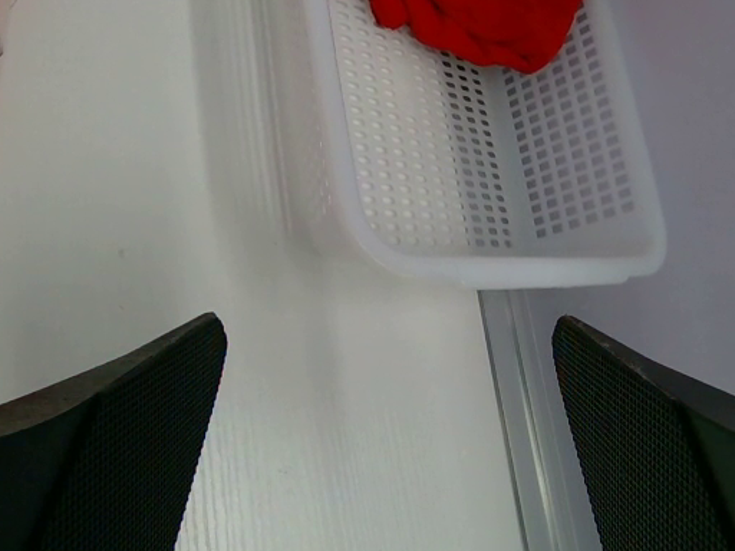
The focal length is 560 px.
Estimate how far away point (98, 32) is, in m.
0.311
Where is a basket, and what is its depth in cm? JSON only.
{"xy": [432, 165], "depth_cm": 41.5}
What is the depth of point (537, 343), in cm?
45.4
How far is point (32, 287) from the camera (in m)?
0.262
